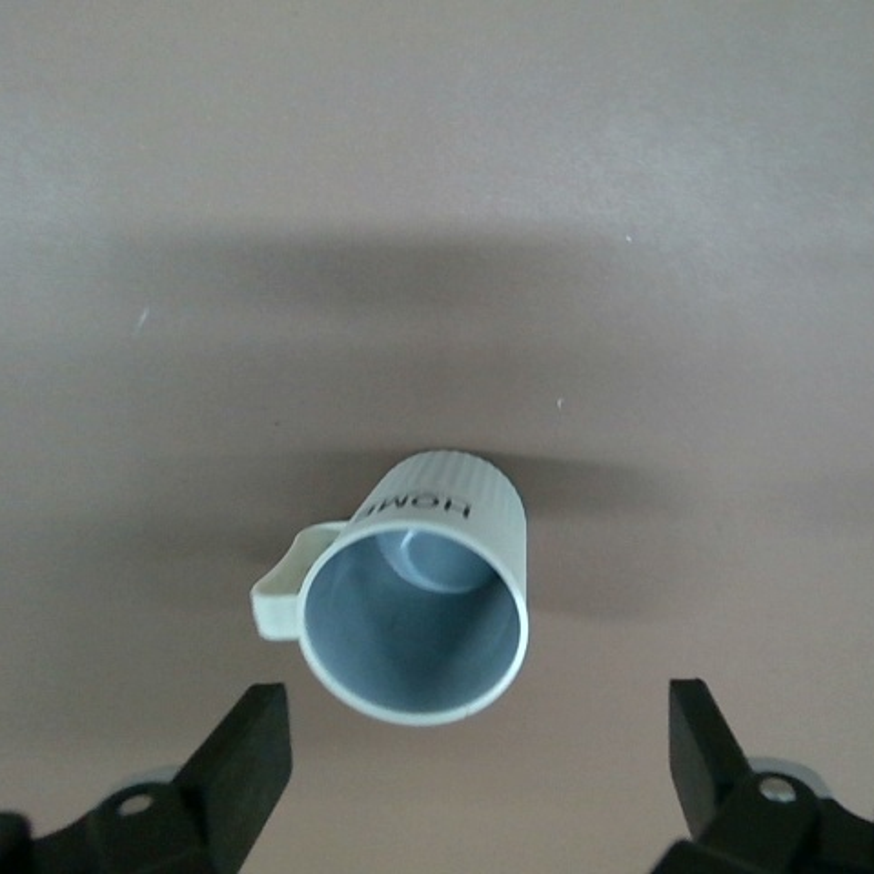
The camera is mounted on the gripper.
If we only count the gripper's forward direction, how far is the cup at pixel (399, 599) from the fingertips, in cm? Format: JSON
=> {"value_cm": 16.2}
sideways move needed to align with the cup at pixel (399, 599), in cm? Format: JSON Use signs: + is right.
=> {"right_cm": -4.7}
